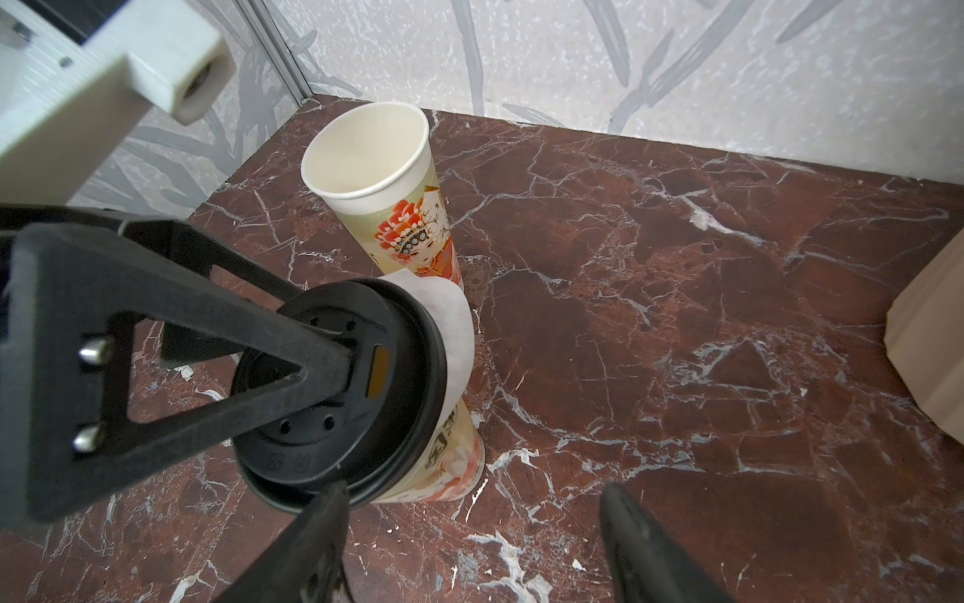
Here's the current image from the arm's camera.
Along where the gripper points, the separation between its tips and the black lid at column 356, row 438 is 2.1 cm.
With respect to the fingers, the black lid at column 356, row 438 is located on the left.
